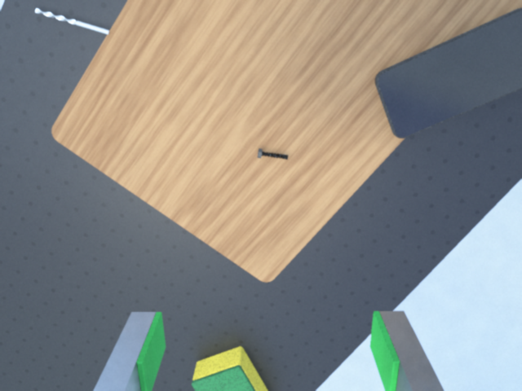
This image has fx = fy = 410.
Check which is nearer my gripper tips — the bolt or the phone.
The bolt

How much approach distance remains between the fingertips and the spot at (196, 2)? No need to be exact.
29 centimeters

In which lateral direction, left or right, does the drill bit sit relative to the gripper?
Left

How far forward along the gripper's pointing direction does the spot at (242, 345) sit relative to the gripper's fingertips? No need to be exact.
29 centimeters

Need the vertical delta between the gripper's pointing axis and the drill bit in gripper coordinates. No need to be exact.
13 centimeters up

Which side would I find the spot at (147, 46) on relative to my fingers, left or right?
Left

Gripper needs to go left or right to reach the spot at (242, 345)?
Left

